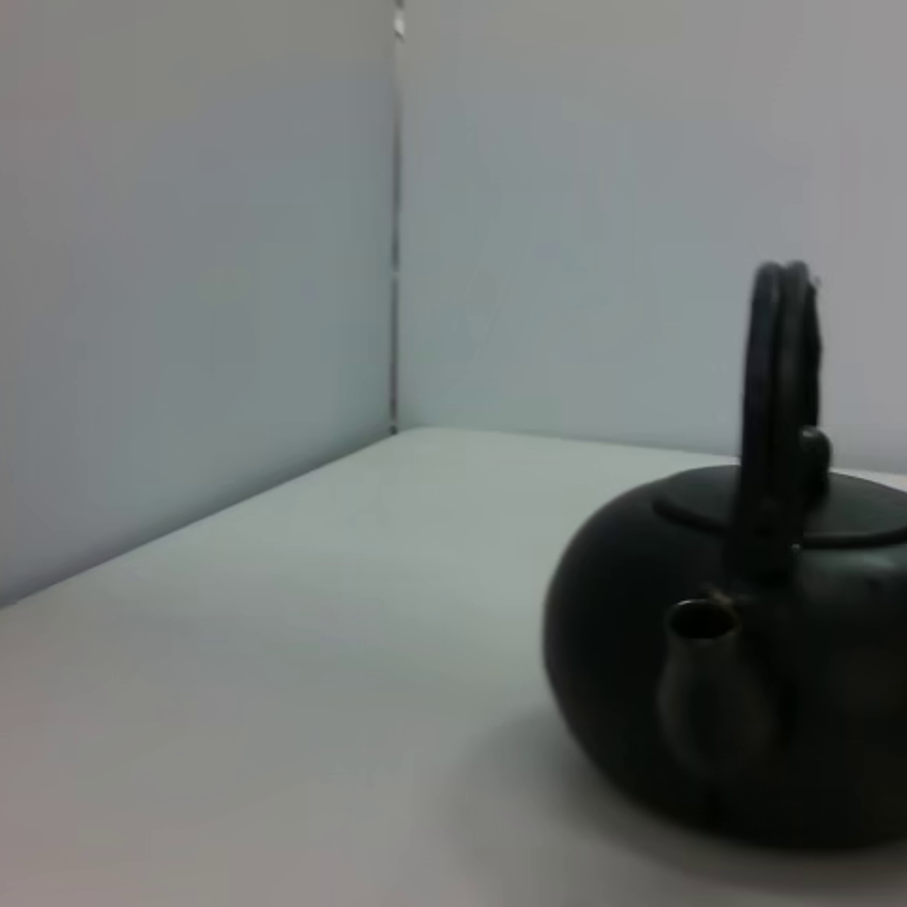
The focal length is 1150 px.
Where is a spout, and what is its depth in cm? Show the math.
Position in the image: (717, 707)
Edges: (659, 704), (759, 671)
Span in the image = √((759 − 659)² + (704 − 671)²) = 105 px
Real span ≈ 2.4 cm
Distance from the camera = focal length × real span / span in the image = 1150 × 2.4 / 105 = 26.3 cm
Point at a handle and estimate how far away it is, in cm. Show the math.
Position in the image: (787, 452)
Edges: (771, 577), (803, 265)
Span in the image = √((803 − 771)² + (577 − 265)²) = 314 px
Real span ≈ 8.4 cm
Distance from the camera = focal length × real span / span in the image = 1150 × 8.4 / 314 = 30.8 cm
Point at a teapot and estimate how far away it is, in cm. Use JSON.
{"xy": [732, 633], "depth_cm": 24.7}
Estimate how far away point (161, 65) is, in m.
0.567
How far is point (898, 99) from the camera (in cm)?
64.1
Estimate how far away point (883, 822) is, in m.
0.293
